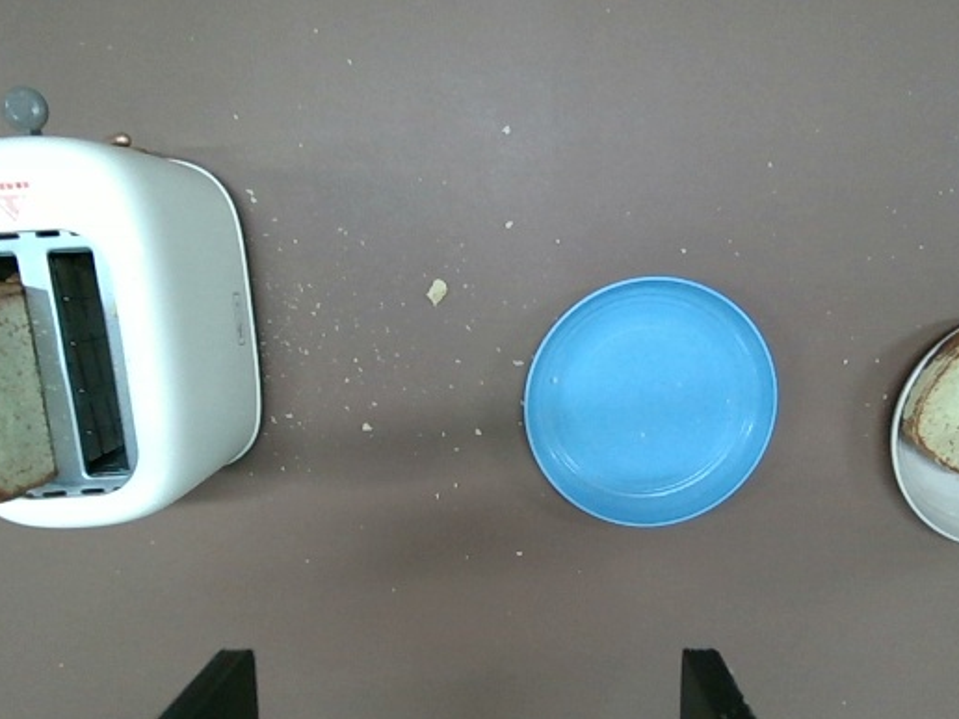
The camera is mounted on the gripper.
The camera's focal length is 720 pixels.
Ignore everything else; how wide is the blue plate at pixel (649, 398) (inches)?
Best guess: 7.9 in.
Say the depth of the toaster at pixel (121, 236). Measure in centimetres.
It's about 39.3 cm away.
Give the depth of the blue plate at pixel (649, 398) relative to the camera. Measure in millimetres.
Around 581 mm.
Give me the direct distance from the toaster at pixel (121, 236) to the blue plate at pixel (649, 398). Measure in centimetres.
Around 38.5 cm, point to point.
